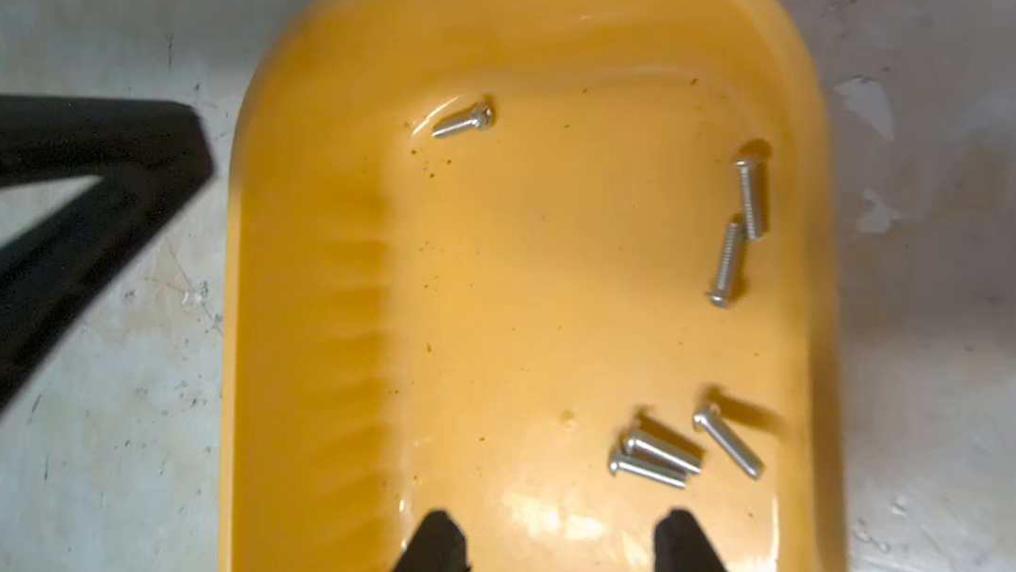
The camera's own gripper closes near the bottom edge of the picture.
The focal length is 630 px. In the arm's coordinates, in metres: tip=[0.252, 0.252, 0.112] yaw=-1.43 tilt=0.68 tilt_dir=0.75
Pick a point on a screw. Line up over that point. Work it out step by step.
Screw: pixel (709, 420)
Going straight down, the gripper lands at: (674, 400)
Error right in the picture ≈ 0.011 m
Error up in the picture ≈ -0.004 m
Picture right, in the arm's axes = (cos(yaw), sin(yaw)) = (cos(-1.43), sin(-1.43)) = (0.140, -0.990)
Picture up, in the arm's axes = (-sin(yaw), cos(yaw)) = (0.990, 0.140)
Move = error right × picture right + error up × picture up = 0.011 × (0.140, -0.990) + (-0.004) × (0.990, 0.140) = (-0.002, -0.011) m
Target = tip + move = (0.252, 0.252) + (-0.002, -0.011) = (0.250, 0.241) m
Distance to move = √((-0.002)² + (-0.011)²) = 0.011 m
Lined up to begin with (within 0.02 m)? 0.011 < 0.02, so yes
